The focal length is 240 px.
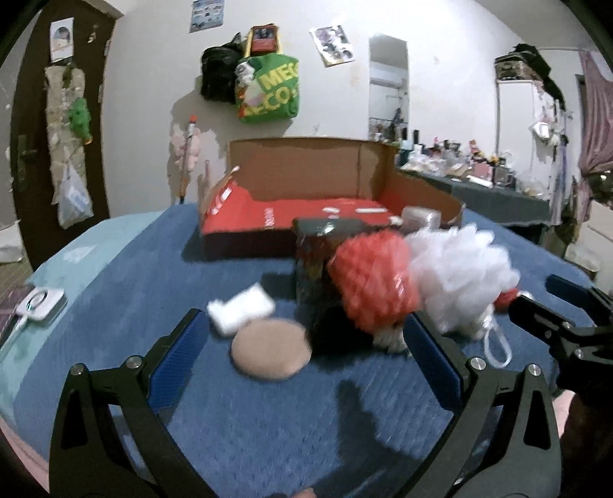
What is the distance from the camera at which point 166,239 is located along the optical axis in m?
0.317

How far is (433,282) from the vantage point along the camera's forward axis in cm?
13.2

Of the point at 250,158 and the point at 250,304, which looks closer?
the point at 250,304

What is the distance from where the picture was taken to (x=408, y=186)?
0.424 meters

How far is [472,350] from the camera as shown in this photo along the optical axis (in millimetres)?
137

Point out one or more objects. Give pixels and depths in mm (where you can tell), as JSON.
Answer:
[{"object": "white mesh pouf", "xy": [462, 276]}, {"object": "dark printed box", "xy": [312, 253], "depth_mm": 186}, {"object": "white folded cloth", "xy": [240, 308], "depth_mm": 165}, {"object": "red mesh pouf", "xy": [374, 282]}, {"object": "tan round sponge", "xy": [271, 351], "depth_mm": 139}, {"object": "blue blanket", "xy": [268, 421], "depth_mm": 101}]

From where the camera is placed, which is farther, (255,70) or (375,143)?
(255,70)

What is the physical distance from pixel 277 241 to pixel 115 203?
1570 mm

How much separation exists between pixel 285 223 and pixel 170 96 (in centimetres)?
128.3

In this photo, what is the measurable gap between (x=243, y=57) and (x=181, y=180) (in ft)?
2.432

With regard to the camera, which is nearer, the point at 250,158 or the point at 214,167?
the point at 250,158

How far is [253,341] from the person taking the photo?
146 millimetres

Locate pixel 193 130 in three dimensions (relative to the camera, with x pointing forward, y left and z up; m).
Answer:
(1.063, 0.595, 0.609)

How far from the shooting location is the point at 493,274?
0.119 metres

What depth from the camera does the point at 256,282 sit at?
0.228 metres

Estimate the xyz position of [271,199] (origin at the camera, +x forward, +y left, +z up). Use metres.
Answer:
(0.500, 0.072, 0.097)

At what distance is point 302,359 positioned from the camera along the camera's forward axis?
0.137m

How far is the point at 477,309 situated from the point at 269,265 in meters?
0.207
